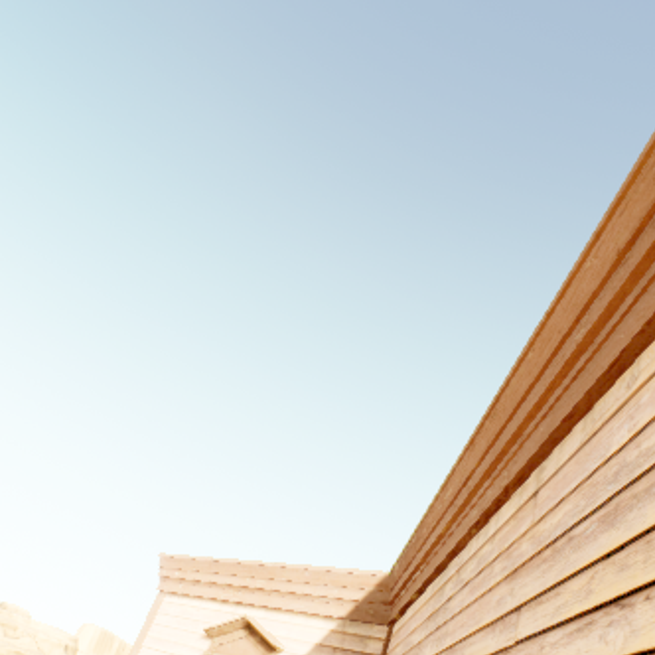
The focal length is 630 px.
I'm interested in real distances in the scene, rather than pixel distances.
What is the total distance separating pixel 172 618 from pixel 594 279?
8251mm

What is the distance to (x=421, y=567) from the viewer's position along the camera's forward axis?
4843 millimetres

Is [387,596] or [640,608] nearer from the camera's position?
[640,608]

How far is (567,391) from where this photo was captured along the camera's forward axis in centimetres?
235

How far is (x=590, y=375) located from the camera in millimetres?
2116

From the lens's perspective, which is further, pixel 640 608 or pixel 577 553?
pixel 577 553

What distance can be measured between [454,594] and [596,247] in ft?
7.31

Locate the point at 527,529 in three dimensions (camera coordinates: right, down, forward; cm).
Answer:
(82, 83, 242)

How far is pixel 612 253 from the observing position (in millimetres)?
2068

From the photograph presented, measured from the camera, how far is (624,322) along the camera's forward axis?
1.96 m

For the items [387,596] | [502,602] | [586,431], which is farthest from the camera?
[387,596]

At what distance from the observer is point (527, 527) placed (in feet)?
7.97

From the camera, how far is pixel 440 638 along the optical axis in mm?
3403

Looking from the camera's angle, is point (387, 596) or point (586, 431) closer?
point (586, 431)

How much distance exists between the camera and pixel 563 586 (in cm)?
180

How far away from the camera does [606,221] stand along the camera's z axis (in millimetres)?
2118

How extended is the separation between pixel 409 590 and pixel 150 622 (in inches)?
203

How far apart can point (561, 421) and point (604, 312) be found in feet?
1.52

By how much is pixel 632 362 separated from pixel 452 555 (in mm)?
2359

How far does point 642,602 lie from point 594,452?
72 centimetres

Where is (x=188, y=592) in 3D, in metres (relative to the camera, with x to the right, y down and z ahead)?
(-1.91, 3.74, 8.60)

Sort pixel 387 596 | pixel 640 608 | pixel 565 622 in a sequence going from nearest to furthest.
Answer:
pixel 640 608
pixel 565 622
pixel 387 596

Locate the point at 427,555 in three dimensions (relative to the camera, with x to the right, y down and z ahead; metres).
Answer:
(0.77, 1.75, 4.58)
